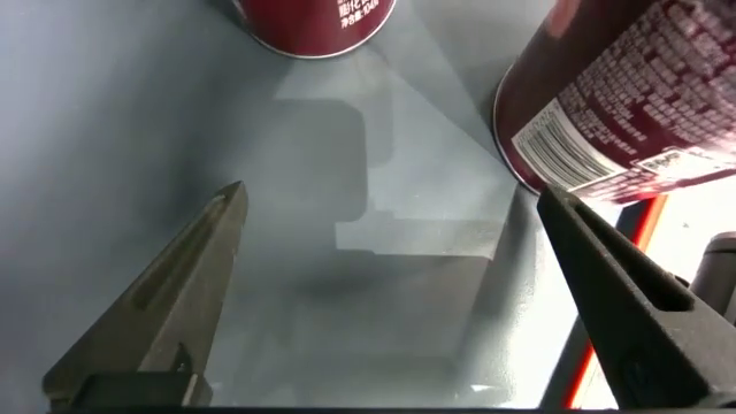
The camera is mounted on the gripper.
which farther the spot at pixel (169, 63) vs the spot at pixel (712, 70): The spot at pixel (169, 63).
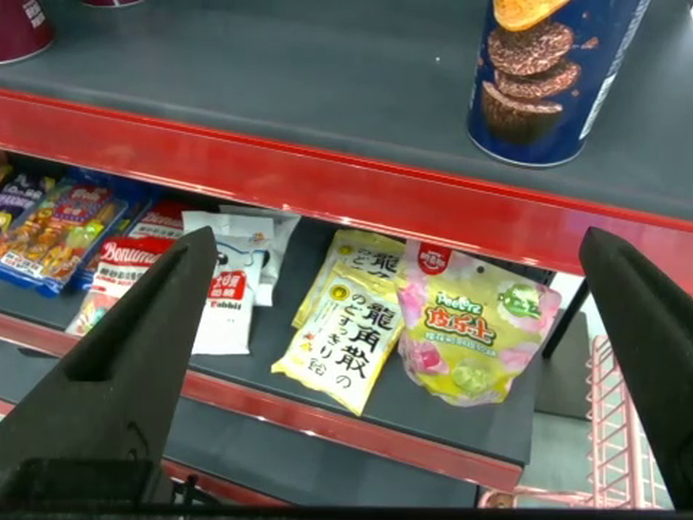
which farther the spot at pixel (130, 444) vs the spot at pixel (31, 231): The spot at pixel (31, 231).
